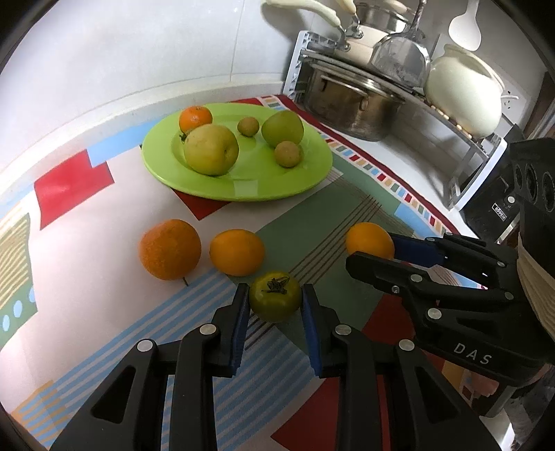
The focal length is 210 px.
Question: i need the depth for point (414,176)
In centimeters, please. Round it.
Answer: Roughly 31 cm.

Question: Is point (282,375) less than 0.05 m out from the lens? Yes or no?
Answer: No

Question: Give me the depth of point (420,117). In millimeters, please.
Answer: Point (420,117) sits about 373 mm away.

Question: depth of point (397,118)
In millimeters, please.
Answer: Estimated at 415 mm.

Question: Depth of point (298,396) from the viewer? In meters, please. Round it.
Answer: That's 0.10 m.

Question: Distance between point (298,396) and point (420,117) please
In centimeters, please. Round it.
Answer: Just about 58 cm.

